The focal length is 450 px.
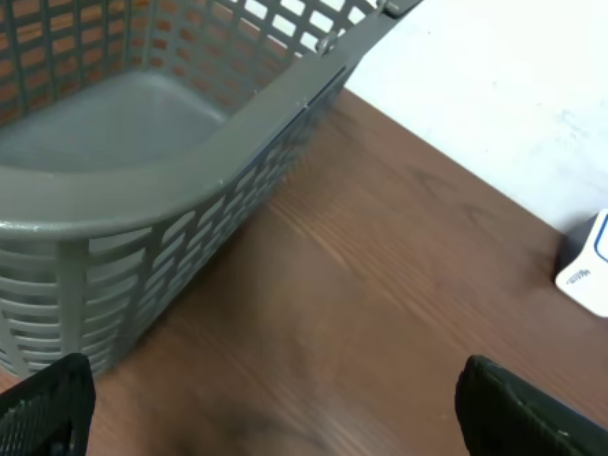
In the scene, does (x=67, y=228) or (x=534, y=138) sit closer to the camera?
(x=67, y=228)

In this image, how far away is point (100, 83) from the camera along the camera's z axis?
1.543 ft

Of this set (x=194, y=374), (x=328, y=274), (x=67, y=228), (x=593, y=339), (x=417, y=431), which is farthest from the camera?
(x=593, y=339)

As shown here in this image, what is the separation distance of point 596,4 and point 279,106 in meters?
0.600

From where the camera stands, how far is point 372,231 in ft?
1.840

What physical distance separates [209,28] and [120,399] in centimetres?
37.6

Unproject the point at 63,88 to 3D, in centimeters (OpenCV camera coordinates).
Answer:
(-24.2, -14.1, 42.9)

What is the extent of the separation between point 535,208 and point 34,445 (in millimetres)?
791

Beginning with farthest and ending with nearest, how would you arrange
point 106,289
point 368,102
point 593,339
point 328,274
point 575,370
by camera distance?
point 368,102 > point 593,339 > point 575,370 > point 328,274 > point 106,289

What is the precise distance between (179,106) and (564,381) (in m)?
0.544

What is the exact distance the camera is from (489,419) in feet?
0.278

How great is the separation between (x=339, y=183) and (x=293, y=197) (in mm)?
83

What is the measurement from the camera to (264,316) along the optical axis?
1.403ft

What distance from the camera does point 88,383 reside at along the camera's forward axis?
9.5 cm

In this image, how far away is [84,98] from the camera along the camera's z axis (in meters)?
0.457

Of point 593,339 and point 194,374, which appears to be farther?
point 593,339

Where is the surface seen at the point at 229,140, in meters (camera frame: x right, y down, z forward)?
(-0.023, -0.027, 0.137)

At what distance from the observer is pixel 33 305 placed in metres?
0.166

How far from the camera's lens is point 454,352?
0.492 meters

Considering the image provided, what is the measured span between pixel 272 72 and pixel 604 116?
47.0 centimetres

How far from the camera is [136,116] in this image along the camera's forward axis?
1.571ft

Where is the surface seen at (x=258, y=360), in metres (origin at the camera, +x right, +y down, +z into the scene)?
(-0.041, 0.118, 0.398)

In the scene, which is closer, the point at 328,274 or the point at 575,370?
the point at 328,274
